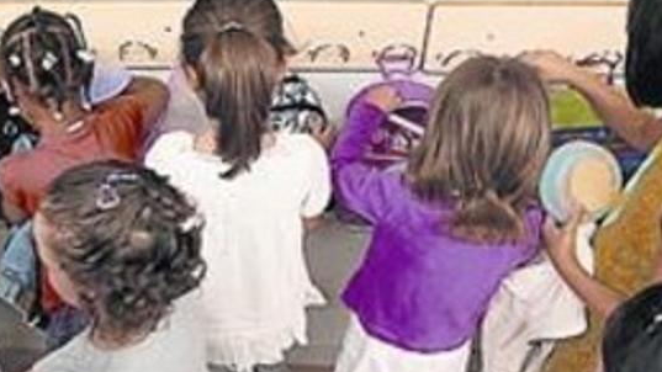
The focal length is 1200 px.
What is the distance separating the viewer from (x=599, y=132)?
196cm

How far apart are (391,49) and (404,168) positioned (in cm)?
35

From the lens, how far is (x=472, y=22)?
6.61ft

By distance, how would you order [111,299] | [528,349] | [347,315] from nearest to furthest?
1. [111,299]
2. [528,349]
3. [347,315]

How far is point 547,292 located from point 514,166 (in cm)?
38

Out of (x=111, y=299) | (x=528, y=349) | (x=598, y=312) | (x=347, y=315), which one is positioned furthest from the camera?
(x=347, y=315)

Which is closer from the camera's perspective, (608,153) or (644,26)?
(644,26)

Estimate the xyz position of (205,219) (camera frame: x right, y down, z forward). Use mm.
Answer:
(-179, 48, 1704)

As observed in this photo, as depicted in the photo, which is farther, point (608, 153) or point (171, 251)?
point (608, 153)

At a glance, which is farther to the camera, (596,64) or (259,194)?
(596,64)

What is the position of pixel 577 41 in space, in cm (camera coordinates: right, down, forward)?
(41, -24, 205)

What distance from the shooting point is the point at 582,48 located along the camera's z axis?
2066mm

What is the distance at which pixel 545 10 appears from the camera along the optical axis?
6.58 feet

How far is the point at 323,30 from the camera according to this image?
201 centimetres

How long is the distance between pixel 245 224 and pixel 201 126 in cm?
25

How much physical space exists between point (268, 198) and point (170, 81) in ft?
1.30

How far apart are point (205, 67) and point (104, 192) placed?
0.29 meters

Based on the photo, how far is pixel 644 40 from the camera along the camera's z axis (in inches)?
56.0

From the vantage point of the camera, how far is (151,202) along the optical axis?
141 cm

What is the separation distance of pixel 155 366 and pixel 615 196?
2.47 feet

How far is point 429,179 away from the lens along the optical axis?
5.46 feet

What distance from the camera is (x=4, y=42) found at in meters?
1.77

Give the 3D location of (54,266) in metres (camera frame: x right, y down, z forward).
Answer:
(-0.33, 0.10, 1.42)
